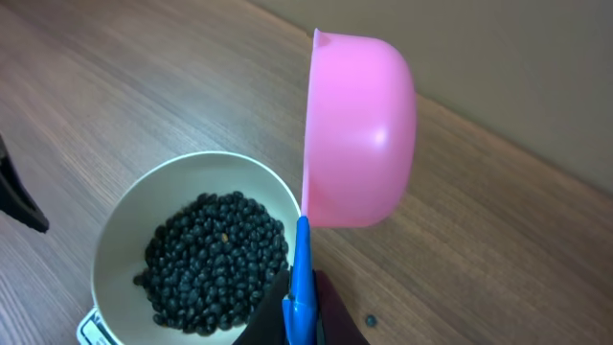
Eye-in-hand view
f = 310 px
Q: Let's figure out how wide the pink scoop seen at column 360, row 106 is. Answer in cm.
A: ~4 cm
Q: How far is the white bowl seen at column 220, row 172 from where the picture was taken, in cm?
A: ~30 cm
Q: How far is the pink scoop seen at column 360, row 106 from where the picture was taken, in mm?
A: ~103 mm
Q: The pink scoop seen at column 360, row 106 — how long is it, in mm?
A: ~72 mm
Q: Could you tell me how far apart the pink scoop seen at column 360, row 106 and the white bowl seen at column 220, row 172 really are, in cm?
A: ~22 cm
